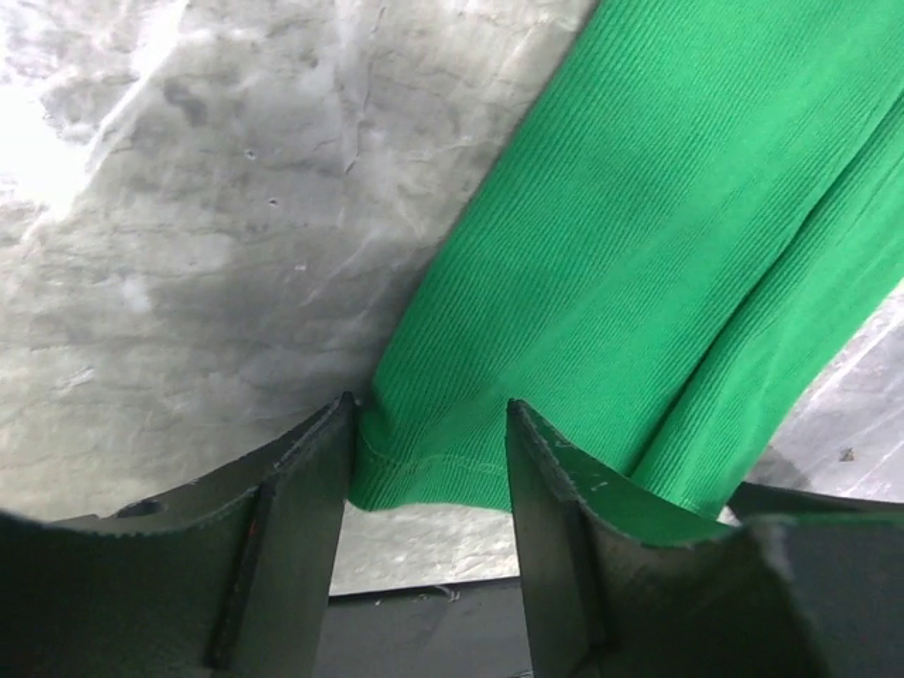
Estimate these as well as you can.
**Question:** Relative to the gripper, how far over to the left or right is the ribbed green cloth at <682, 233>?
**Answer:** For the ribbed green cloth at <682, 233>: 72 mm right.

**Question:** Quick check: fingertips to the ribbed green cloth at <682, 233>, along the approach axis, how far?
**Answer:** Looks like 44 mm.

